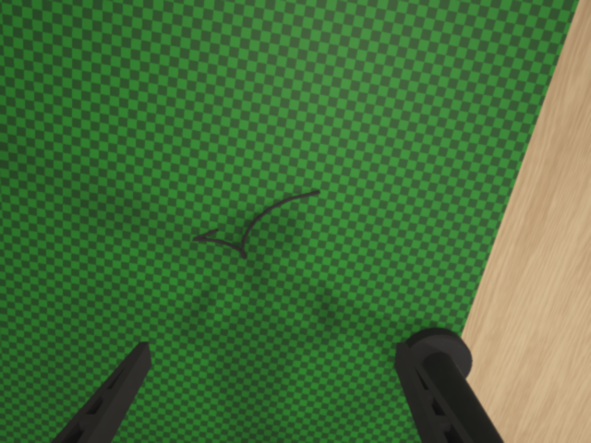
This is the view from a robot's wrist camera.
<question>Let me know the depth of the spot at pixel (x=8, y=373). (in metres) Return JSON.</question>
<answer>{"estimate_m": 0.505}</answer>
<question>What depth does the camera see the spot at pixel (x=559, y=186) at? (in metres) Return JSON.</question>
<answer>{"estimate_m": 1.234}</answer>
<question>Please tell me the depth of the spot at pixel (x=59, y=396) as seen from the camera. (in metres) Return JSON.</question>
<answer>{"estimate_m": 0.515}</answer>
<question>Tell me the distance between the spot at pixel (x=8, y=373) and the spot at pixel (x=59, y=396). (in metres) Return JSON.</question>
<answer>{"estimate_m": 0.074}</answer>
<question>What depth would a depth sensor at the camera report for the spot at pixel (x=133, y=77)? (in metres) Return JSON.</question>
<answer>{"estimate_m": 0.395}</answer>
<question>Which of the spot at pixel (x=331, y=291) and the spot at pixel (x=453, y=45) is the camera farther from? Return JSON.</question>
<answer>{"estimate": "spot at pixel (x=331, y=291)"}</answer>
